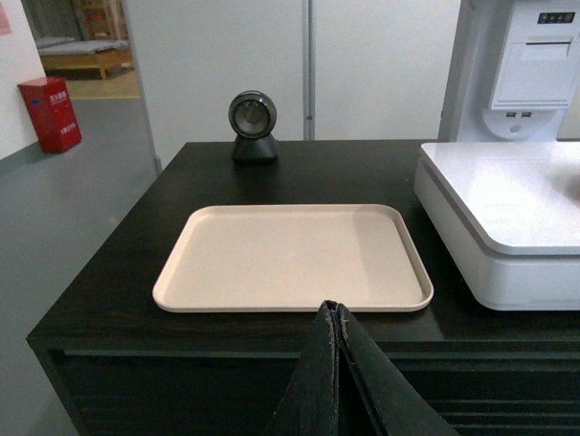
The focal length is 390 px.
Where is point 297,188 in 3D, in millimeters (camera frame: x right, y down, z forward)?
(12, -50, 657)

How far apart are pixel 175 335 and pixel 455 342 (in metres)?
0.27

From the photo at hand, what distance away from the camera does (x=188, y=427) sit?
425 millimetres

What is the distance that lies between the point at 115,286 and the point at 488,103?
58.7 cm

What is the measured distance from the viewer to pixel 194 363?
1.263ft

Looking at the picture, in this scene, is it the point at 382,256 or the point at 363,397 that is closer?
the point at 363,397

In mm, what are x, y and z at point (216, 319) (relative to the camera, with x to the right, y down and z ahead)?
(-75, 105, 396)

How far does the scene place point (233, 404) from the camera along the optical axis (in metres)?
0.40

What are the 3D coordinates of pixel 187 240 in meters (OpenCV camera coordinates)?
(-0.139, 0.030, 0.523)

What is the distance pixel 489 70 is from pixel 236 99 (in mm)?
426

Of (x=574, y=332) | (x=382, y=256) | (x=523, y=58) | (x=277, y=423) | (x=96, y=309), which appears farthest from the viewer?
(x=523, y=58)

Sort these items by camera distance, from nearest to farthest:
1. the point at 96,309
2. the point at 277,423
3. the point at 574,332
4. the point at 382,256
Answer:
the point at 277,423 < the point at 574,332 < the point at 96,309 < the point at 382,256

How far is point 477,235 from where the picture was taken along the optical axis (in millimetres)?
380

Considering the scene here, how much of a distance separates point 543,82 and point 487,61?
0.09m

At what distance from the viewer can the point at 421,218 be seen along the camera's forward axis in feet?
1.82

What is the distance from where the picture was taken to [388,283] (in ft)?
1.41

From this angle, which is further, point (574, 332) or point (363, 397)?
point (574, 332)

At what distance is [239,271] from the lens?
0.46m

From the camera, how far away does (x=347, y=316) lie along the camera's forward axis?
9.1cm

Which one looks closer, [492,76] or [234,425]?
[234,425]

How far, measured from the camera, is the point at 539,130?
63.1cm

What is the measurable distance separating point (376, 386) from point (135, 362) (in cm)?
38.3

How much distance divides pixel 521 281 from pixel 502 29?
386 millimetres
